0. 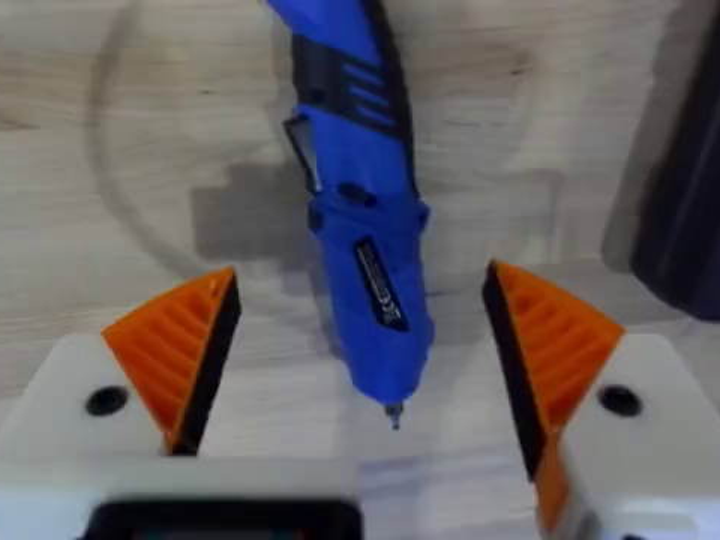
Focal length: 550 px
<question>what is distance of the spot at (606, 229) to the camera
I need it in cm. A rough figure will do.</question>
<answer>about 31 cm</answer>
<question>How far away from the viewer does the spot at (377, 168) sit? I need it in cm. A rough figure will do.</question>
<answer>about 24 cm</answer>
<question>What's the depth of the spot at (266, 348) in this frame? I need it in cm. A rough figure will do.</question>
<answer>about 31 cm</answer>
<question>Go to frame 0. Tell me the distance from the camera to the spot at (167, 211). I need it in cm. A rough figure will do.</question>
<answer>about 27 cm</answer>
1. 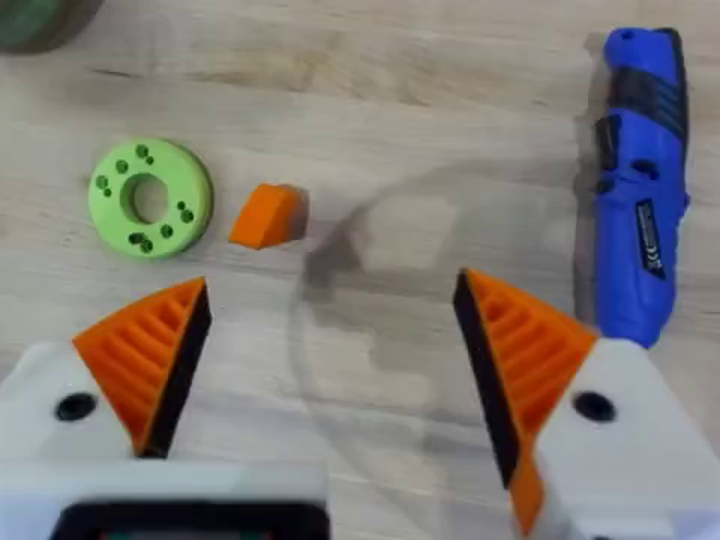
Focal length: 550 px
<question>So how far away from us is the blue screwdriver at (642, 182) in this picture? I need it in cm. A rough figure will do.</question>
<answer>about 36 cm</answer>
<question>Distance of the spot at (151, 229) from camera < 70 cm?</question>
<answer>yes</answer>
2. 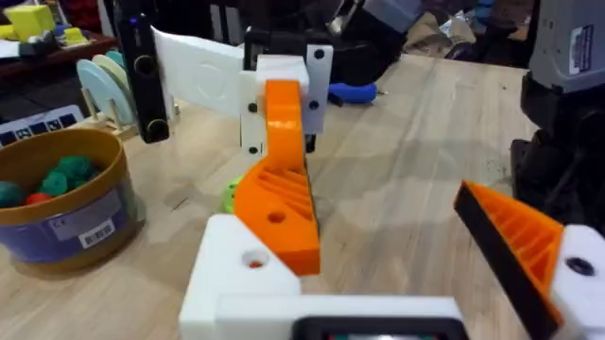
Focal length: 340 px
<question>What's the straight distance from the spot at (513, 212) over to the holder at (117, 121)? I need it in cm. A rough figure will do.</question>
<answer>about 57 cm</answer>
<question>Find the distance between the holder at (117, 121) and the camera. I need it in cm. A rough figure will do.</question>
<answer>about 56 cm</answer>
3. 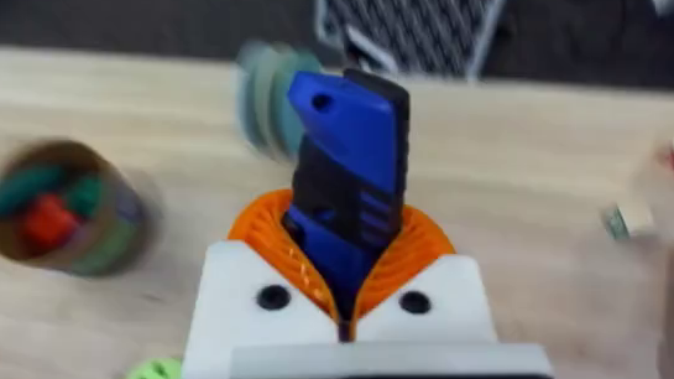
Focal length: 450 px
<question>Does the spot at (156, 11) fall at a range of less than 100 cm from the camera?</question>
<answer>no</answer>
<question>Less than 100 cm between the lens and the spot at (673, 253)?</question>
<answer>yes</answer>
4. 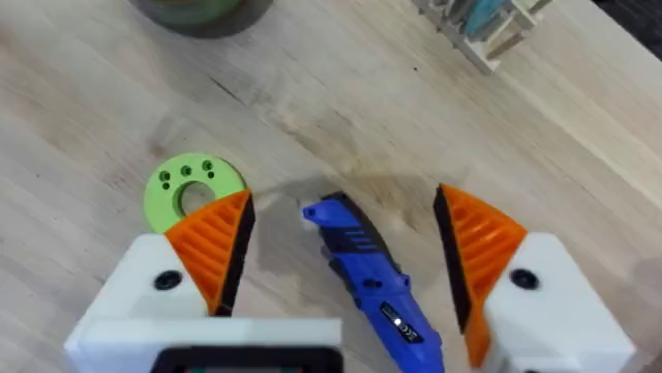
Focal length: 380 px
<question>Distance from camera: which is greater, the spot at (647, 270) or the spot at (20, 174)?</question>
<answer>the spot at (647, 270)</answer>
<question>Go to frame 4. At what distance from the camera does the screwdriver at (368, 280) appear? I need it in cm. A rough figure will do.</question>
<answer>about 34 cm</answer>
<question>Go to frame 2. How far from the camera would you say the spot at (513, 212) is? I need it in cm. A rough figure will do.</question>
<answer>about 17 cm</answer>
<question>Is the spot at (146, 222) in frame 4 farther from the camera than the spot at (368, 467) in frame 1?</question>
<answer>no</answer>
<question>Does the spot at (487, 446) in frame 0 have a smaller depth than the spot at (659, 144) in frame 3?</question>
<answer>yes</answer>
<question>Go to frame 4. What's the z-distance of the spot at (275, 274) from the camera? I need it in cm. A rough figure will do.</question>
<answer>about 37 cm</answer>
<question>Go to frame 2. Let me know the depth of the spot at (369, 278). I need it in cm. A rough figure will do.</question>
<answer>about 34 cm</answer>
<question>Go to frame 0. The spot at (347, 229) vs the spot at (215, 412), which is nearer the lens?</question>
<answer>the spot at (347, 229)</answer>
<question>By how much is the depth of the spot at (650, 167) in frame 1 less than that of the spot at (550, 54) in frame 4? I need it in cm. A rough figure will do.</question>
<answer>5 cm</answer>
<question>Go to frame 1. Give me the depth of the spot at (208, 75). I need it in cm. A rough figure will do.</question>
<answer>about 40 cm</answer>
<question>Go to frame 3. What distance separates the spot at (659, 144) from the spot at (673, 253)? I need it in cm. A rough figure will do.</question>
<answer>about 13 cm</answer>
